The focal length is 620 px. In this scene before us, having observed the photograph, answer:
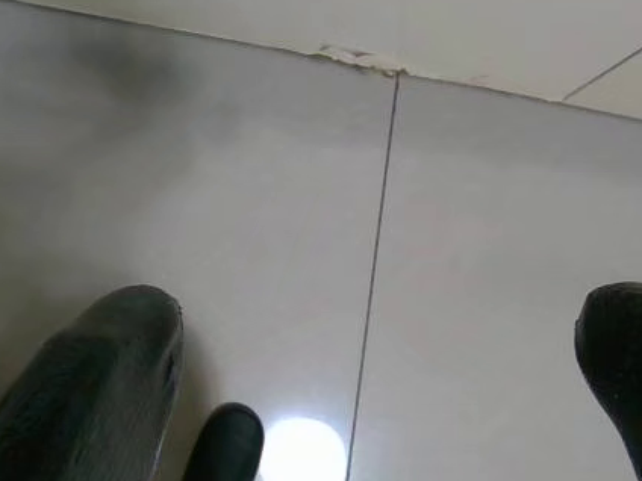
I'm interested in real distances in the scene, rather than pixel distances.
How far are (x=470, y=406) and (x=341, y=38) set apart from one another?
42.8 cm

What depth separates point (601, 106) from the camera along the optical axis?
0.701 meters

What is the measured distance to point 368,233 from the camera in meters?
0.701

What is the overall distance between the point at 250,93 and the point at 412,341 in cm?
33.8

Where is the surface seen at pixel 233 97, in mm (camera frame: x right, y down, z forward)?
(-98, -161, 693)

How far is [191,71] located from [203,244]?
0.636ft

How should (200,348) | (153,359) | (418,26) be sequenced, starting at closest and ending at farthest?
1. (153,359)
2. (418,26)
3. (200,348)

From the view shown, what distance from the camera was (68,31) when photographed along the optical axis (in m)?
0.673

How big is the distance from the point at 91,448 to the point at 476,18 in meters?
0.538

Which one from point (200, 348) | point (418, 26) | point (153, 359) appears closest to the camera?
point (153, 359)

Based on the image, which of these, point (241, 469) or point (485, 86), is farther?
point (485, 86)

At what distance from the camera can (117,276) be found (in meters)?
0.660

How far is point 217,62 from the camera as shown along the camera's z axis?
69.3 cm

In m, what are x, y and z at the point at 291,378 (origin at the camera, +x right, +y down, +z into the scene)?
(-0.033, 0.154, 0.671)

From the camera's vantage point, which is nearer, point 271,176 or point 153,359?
point 153,359

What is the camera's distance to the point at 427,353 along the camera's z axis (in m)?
0.695

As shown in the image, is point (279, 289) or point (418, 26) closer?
point (418, 26)

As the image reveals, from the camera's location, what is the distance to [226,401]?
66.0 cm

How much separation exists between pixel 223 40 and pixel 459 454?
0.542m

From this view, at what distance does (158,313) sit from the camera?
0.094 meters

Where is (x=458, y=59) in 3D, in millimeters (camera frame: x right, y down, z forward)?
(138, -182, 617)

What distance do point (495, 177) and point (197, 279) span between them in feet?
1.209

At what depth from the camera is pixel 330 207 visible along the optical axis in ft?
2.290
